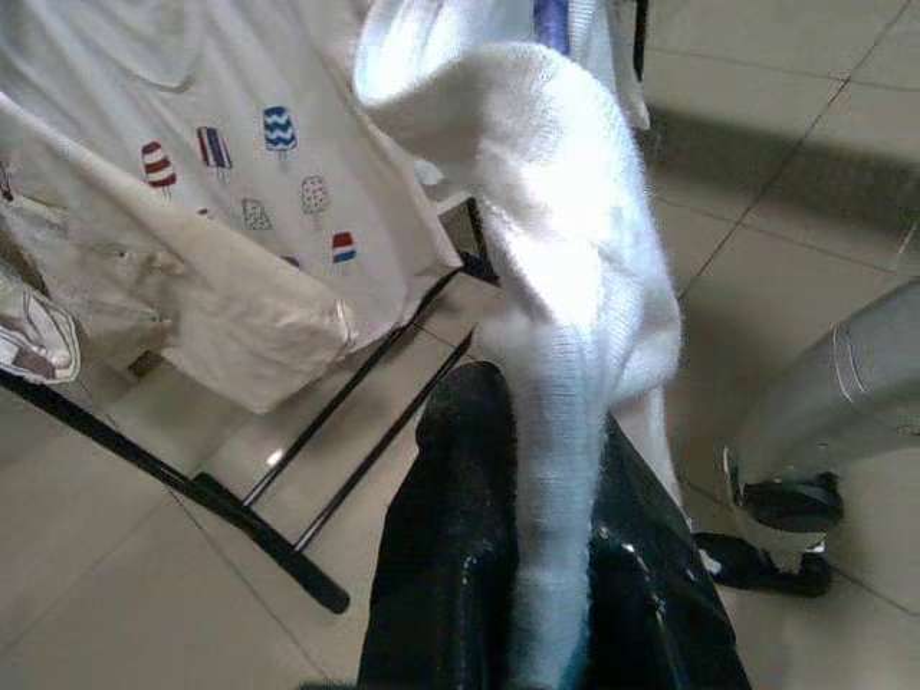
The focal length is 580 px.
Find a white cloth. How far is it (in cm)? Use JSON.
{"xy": [212, 101], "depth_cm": 61.2}
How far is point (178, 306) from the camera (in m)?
0.536
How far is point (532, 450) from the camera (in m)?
0.061
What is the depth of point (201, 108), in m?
0.617
